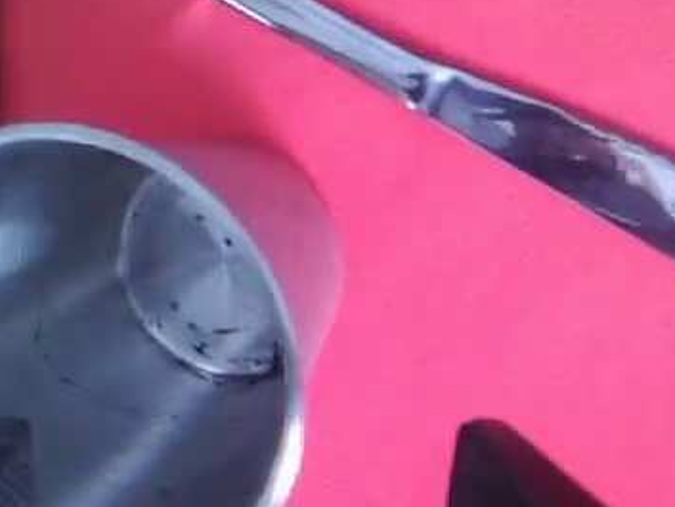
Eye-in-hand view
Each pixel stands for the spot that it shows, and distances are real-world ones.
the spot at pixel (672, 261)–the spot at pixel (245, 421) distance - 9 centimeters
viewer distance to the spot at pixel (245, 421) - 20 centimeters
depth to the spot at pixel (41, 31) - 22 centimeters
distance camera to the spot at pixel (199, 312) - 22 centimeters
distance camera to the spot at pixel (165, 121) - 22 centimeters
